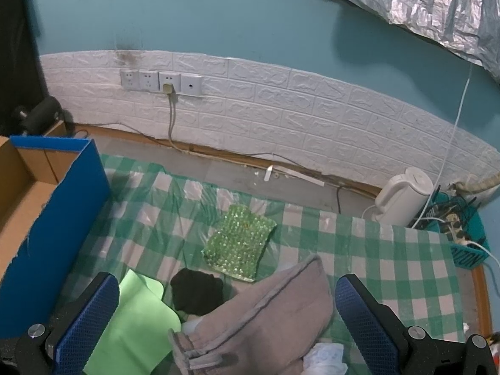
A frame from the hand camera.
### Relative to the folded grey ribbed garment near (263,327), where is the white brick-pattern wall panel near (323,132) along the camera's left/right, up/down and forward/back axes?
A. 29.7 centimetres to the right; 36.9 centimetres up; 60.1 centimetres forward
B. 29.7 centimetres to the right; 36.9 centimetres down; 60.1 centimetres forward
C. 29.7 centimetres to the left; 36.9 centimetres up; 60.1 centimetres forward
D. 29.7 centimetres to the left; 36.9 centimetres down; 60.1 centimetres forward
A

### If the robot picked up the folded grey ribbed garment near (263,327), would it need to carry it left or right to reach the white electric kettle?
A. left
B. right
B

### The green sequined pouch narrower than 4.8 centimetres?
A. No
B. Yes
A

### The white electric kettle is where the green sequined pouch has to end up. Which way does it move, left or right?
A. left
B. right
B

